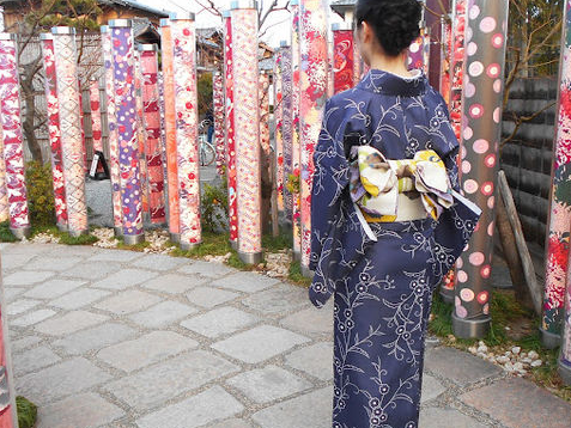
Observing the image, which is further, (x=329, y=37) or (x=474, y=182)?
(x=329, y=37)

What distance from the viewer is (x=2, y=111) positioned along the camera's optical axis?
7.31 m

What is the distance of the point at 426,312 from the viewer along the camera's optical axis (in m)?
2.61

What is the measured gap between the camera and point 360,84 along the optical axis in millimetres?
2489

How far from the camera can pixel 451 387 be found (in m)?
3.51

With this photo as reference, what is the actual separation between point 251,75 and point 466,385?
353cm

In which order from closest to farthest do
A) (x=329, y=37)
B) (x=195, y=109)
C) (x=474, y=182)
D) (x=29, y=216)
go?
1. (x=474, y=182)
2. (x=329, y=37)
3. (x=195, y=109)
4. (x=29, y=216)

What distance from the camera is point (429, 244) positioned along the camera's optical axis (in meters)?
2.54

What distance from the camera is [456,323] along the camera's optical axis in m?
4.17

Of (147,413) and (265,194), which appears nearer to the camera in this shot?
(147,413)

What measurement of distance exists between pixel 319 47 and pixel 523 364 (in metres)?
2.97

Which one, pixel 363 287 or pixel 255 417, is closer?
pixel 363 287

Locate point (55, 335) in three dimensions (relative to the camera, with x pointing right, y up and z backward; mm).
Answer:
(-1733, -916, -4556)

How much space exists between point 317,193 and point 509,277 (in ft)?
12.1

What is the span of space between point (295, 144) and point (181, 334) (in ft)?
7.34

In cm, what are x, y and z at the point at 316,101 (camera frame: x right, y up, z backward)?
(27, 97, -521)

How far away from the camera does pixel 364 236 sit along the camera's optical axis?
7.95ft

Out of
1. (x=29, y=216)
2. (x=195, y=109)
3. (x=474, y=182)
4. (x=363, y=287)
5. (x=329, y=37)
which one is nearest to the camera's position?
(x=363, y=287)

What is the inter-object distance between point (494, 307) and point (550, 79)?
2.83 metres

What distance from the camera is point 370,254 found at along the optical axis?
2466 mm

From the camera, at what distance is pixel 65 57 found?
7.12 meters

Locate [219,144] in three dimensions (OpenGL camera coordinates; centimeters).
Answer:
(-129, 137, -1183)

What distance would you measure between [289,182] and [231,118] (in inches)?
42.3
